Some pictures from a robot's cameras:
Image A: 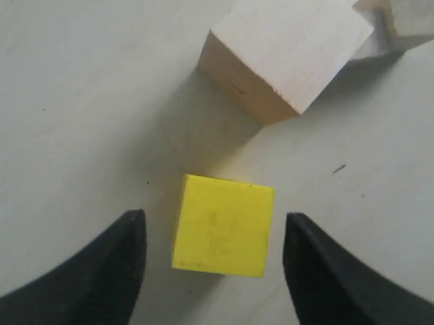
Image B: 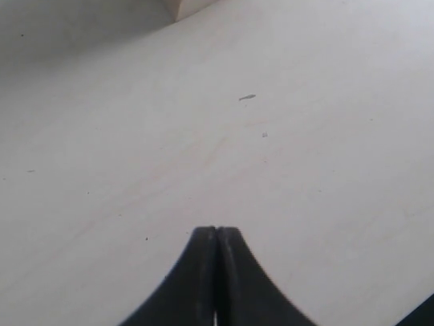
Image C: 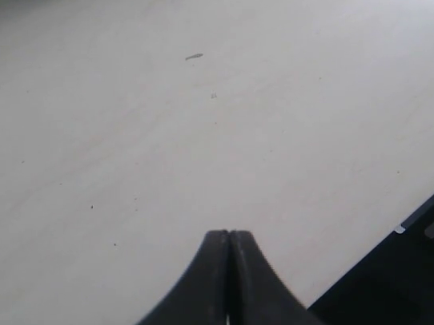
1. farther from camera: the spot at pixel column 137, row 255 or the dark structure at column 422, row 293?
the dark structure at column 422, row 293
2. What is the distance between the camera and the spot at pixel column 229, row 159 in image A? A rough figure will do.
28 centimeters
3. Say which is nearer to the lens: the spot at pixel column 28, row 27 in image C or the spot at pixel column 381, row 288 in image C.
the spot at pixel column 28, row 27 in image C
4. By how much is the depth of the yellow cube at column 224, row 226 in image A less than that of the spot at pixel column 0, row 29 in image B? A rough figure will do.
6 centimeters
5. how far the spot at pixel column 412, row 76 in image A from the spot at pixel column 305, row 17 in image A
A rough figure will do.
16 centimeters
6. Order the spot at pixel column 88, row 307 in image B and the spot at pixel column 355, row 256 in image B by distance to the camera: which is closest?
the spot at pixel column 88, row 307 in image B
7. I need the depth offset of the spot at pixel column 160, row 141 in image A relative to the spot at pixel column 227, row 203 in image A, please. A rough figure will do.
6 centimeters
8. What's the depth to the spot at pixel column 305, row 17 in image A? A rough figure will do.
21 centimeters
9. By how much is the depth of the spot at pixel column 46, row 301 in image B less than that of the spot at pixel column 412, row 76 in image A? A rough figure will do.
5 centimeters
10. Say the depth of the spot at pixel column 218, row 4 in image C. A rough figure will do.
29 centimeters
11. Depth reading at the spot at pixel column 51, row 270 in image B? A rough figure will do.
27 centimeters
